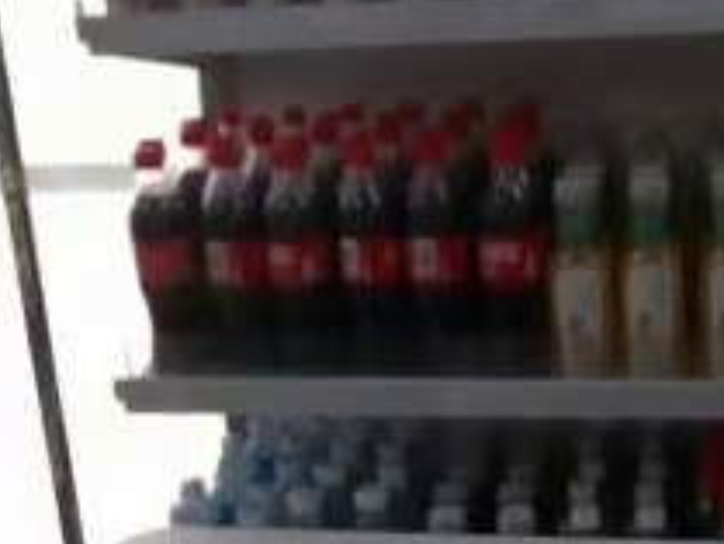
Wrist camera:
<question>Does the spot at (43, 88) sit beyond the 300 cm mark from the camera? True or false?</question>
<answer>false</answer>
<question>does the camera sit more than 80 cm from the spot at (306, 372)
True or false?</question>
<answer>true</answer>
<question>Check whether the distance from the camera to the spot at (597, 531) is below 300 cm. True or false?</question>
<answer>true</answer>
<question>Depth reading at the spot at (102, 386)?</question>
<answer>188.6 cm</answer>
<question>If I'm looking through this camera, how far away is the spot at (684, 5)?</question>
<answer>100.9 cm</answer>
